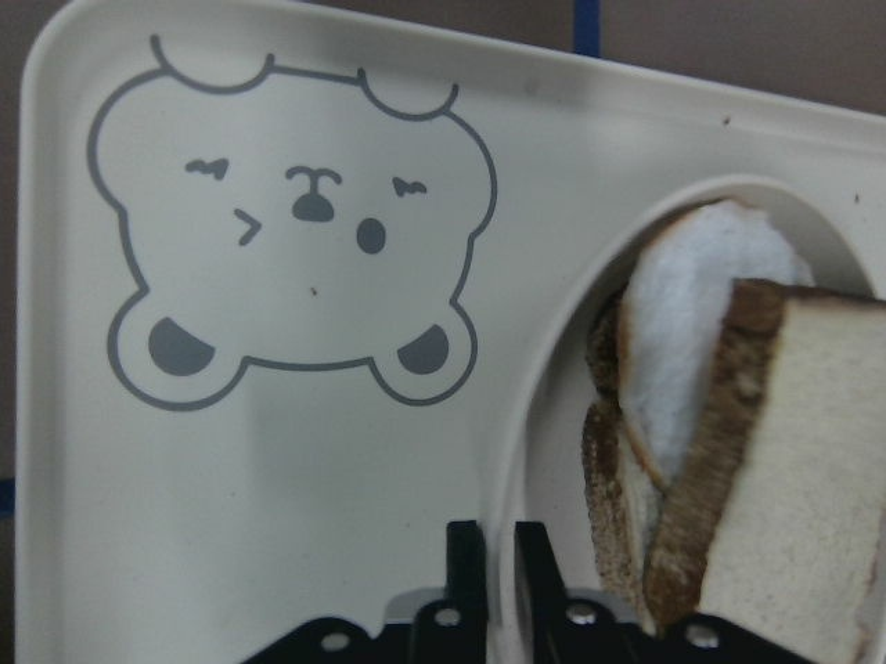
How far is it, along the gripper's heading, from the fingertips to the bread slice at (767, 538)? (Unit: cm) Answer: ~1.4 cm
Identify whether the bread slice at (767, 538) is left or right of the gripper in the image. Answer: right
